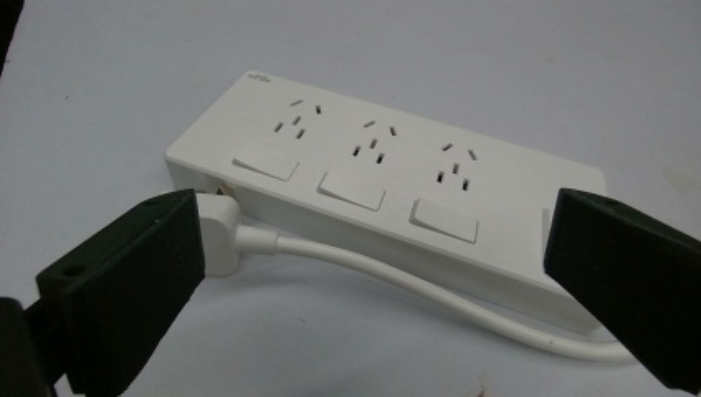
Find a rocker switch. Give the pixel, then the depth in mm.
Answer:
[352,189], 167 mm

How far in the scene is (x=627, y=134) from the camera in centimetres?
25.3

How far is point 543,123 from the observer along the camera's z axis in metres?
0.255

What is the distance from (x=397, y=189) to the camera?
17.0 cm

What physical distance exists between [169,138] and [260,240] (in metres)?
0.110

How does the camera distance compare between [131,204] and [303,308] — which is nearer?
[303,308]

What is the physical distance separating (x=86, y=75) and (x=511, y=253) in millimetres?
289

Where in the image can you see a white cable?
(414,286)

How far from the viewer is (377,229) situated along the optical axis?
0.156 metres

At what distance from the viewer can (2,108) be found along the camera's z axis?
0.714 ft

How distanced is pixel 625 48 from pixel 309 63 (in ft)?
0.972

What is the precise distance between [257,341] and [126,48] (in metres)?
0.250

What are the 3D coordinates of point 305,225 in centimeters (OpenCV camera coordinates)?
(-2.2, 1.3, 17.1)

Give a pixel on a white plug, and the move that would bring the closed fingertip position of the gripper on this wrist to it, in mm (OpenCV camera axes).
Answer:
(224,225), offset (-59, 9, 28)

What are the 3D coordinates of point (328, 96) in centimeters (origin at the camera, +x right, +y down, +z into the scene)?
(-1.3, -6.0, 21.3)

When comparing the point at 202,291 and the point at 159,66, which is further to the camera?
the point at 159,66

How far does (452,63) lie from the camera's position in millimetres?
296

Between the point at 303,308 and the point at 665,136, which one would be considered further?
the point at 665,136

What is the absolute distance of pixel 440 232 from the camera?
0.513 ft

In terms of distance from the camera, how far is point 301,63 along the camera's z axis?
0.277 m
